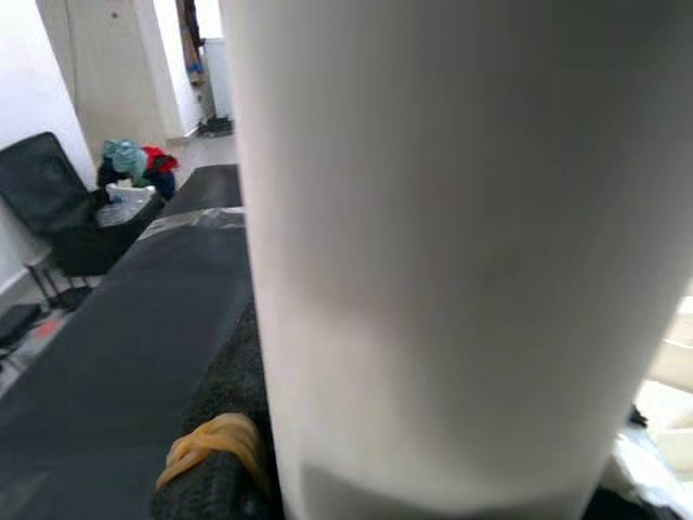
[INFO] 3D distance between the spot at column 449, row 42 and the leg at column 455, row 249 (inches): 0.9
[INFO] camera-to-leg at column 455, row 249 distance (inches): 2.0
[INFO] depth at the spot at column 449, row 42 (inches): 1.8
[INFO] Euclidean the spot at column 355, row 367–the spot at column 461, row 478 (inches): 0.9
[INFO] measured depth of the spot at column 214, row 472 (inches): 2.5
[INFO] the spot at column 355, row 367 distance from viewpoint (inches): 2.3
